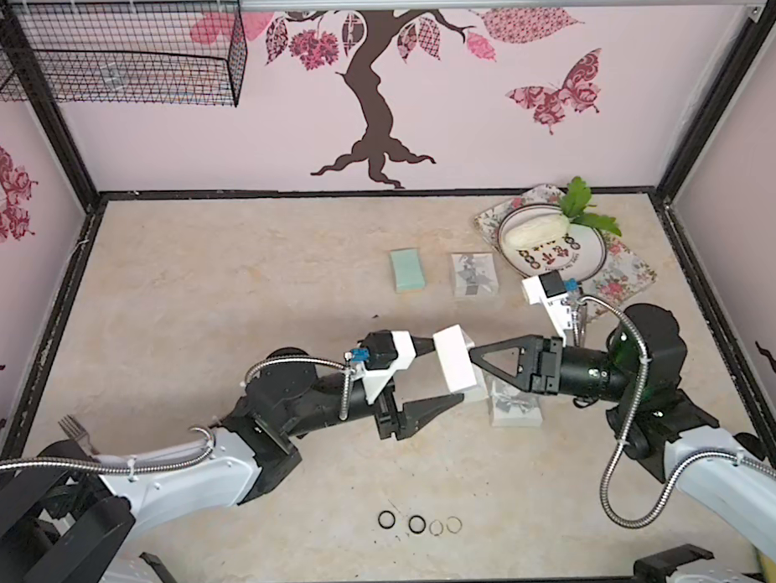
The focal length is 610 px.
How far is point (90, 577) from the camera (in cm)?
44.2
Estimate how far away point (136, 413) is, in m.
0.929
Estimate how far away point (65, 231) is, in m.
1.185
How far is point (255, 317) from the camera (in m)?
1.053
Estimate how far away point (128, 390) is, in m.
0.970
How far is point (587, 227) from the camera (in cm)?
114.6
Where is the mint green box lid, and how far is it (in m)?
(407, 273), 1.074 m
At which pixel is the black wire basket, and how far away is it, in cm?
(137, 39), 96.9 cm
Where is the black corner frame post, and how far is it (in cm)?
(765, 25), 96.5 cm
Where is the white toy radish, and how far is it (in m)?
(575, 205), 1.161 m
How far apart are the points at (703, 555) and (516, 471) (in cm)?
26.4
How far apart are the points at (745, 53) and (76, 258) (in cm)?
125.7
